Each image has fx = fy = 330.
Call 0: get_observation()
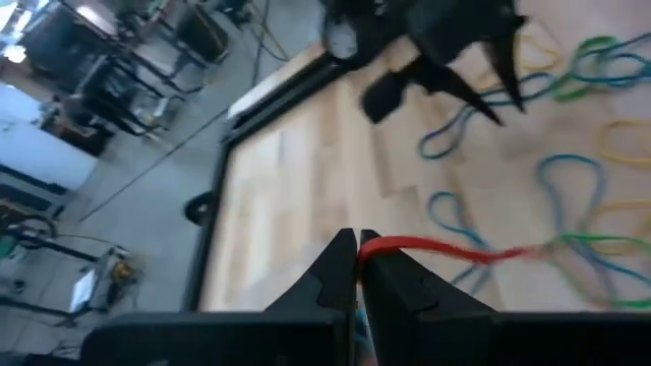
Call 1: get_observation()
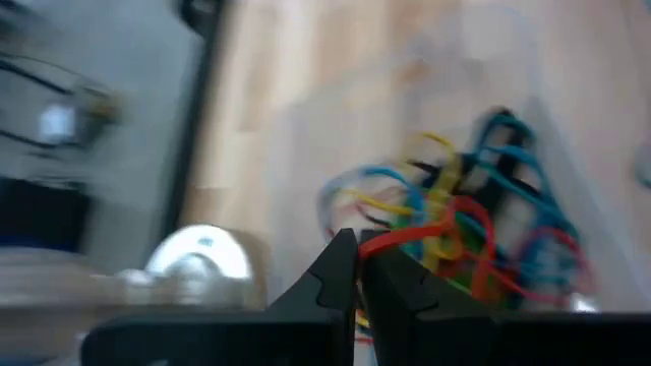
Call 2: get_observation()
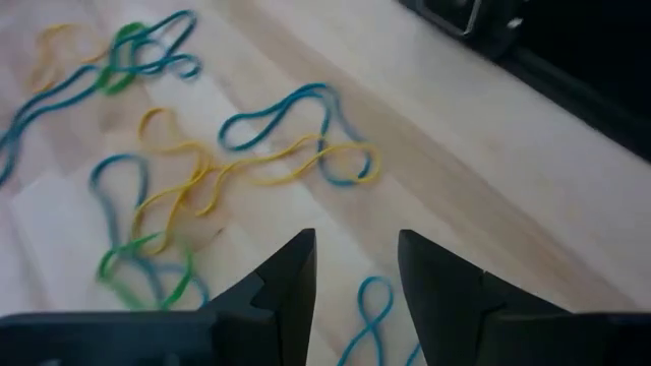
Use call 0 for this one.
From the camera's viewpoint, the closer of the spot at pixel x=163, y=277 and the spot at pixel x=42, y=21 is the spot at pixel x=163, y=277.
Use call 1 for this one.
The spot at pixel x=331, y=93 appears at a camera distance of 0.9 ft.
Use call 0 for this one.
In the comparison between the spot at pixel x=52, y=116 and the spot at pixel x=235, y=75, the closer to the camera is the spot at pixel x=235, y=75.
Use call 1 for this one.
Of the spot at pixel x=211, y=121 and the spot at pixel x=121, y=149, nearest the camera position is the spot at pixel x=211, y=121.
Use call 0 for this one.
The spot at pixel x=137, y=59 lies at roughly 12.4 ft from the camera.
